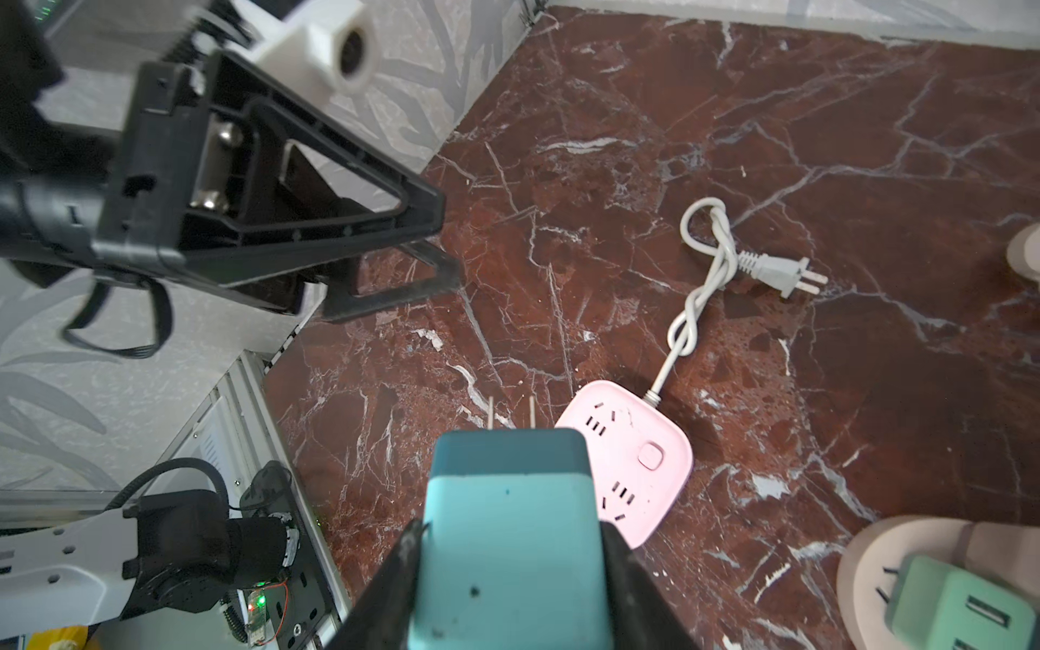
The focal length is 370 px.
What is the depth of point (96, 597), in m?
0.269
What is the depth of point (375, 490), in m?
0.403
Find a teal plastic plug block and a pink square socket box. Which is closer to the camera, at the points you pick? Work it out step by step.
Teal plastic plug block: pixel (511, 590), depth ≈ 7.5 cm
Pink square socket box: pixel (641, 454), depth ≈ 26.9 cm
Depths: 7.5 < 26.9
Closer to the camera: teal plastic plug block
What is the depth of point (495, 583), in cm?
7.5
